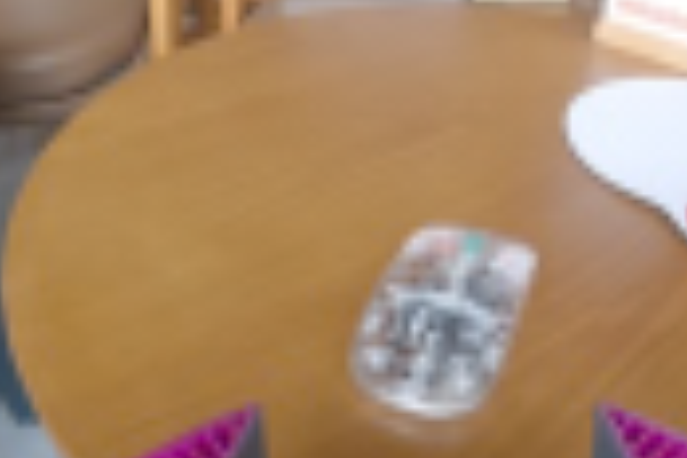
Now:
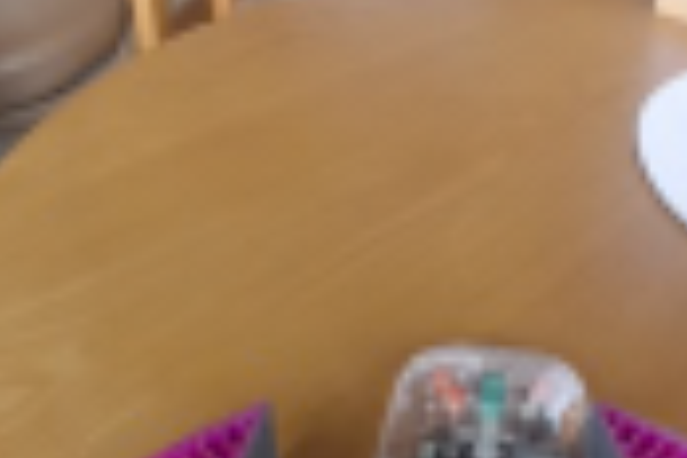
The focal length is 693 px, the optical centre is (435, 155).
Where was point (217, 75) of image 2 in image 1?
[248, 65]
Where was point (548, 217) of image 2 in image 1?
[495, 164]
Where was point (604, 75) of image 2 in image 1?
[545, 81]
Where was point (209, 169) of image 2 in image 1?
[249, 124]
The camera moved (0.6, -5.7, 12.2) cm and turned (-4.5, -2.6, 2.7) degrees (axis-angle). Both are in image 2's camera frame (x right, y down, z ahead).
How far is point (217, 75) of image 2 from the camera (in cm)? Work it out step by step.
Match in image 1: (248, 65)
Lens distortion: too large to triangulate
Depth by eye ≈ 40.6 cm
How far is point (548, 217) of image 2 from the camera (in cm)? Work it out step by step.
Match in image 1: (495, 164)
Lens distortion: small
With the camera's turn undone = (495, 164) rotated by (4.5, 2.6, -2.7) degrees = (526, 106)
Disparity in y = 106 - 217 = -111 px
Pixels from centre = 106 - 155 = -49 px
Depth = (focal length * move down - pixels from centre * move ahead) / disparity = (693 * (-5.7) - (-49) * 12.2) / (-111) = (-3950.1 - (-597.8)) / (-111) = -3352.3 / (-111) = 30.2 cm
